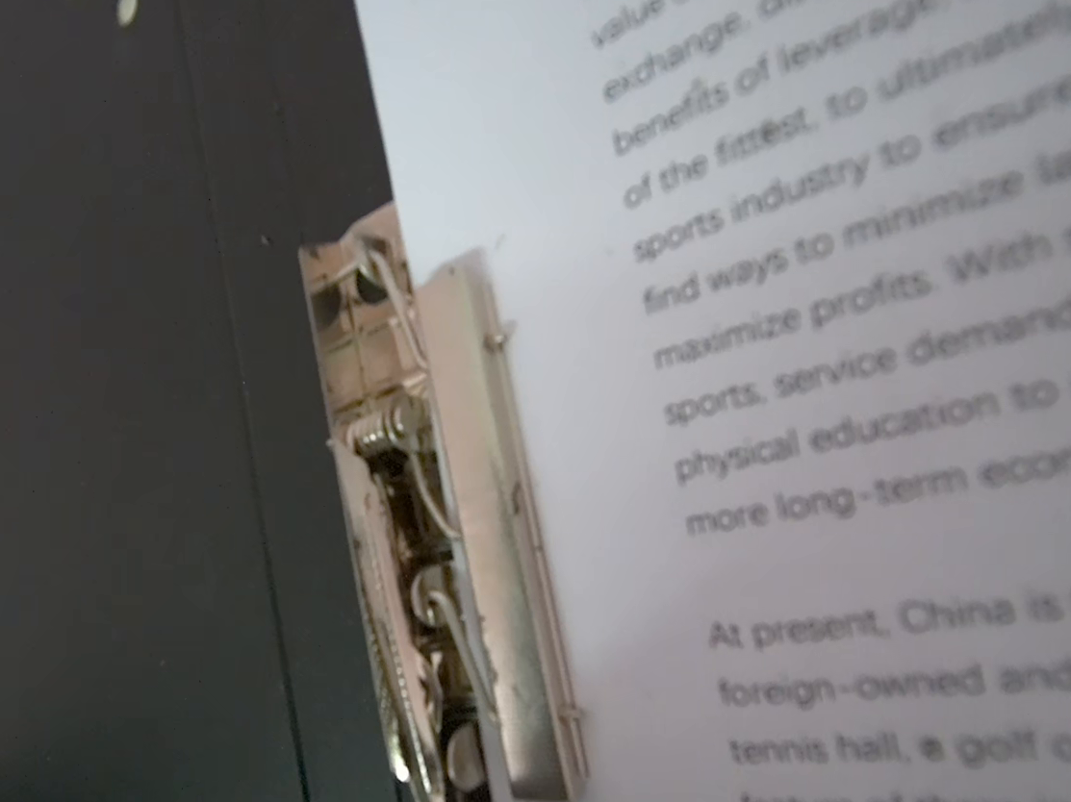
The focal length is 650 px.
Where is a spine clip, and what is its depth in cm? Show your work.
Location: (491, 516)
Edges: (390, 206), (493, 782)
Apparent span = sqrt((493 - 390)^2 + (782 - 206)^2) = 585 px
Physical span ≈ 8.4 cm
Distance from the camera = focal length * physical span / apparent span = 650 * 8.4 / 585 = 9.3 cm
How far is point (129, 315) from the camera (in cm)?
13.4
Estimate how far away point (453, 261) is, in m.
0.10
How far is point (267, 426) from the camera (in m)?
0.12
